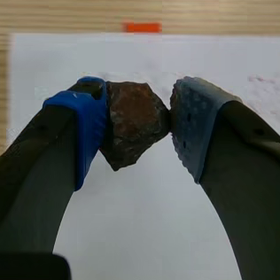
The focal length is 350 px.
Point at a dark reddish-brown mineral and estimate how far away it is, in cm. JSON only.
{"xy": [129, 130], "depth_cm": 12.5}
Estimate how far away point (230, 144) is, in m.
0.103
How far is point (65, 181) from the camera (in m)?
0.109
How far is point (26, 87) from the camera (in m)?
0.187
